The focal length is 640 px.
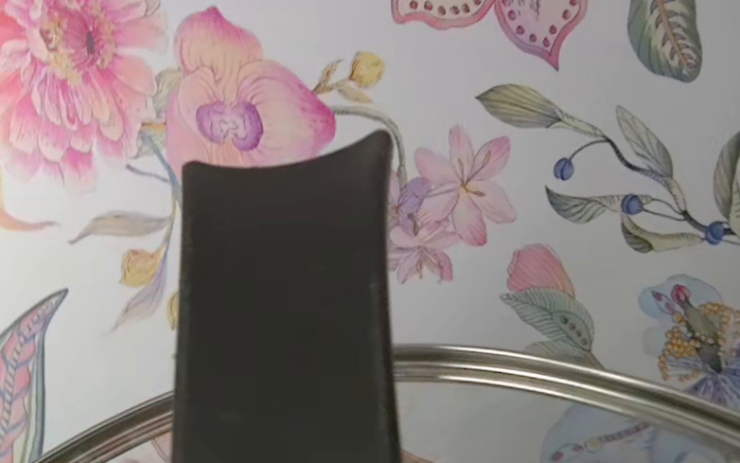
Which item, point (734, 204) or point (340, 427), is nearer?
point (340, 427)

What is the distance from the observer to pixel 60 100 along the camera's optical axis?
1.074ft

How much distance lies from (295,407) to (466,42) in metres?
0.329

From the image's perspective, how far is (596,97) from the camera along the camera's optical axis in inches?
15.75

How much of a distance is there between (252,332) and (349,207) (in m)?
0.027

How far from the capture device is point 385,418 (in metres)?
0.081

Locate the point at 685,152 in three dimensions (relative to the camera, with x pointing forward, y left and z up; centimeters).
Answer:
(41.3, -18.5, 4.1)

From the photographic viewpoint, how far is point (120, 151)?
1.093 ft

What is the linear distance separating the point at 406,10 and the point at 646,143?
16.1cm

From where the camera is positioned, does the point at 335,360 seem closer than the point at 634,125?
Yes

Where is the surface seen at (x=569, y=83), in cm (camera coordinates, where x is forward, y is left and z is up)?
(39.6, -11.2, 7.7)

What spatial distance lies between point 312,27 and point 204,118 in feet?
0.247

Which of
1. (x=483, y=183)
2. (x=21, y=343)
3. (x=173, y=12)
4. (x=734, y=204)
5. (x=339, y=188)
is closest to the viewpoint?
(x=339, y=188)

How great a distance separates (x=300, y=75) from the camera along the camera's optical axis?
35.8 cm

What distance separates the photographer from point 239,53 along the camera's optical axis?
0.351m

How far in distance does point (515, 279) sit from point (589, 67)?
4.79 inches

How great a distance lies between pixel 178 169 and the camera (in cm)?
34.0

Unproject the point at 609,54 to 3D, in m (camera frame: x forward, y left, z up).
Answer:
(0.403, -0.136, 0.093)

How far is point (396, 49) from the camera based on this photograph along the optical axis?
0.372 m

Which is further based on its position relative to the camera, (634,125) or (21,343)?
(634,125)

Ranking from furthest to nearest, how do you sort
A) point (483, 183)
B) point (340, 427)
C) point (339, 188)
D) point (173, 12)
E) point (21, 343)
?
point (483, 183) > point (173, 12) > point (21, 343) > point (339, 188) > point (340, 427)

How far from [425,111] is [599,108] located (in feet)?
0.346

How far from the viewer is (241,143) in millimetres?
348
